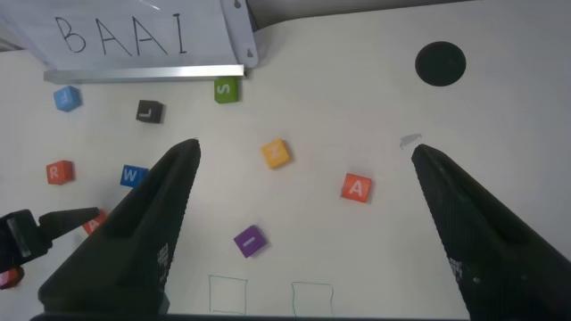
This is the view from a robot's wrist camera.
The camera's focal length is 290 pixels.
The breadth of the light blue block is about 4 cm.
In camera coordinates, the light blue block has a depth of 44 cm.
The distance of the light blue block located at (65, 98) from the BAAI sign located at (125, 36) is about 15 cm.
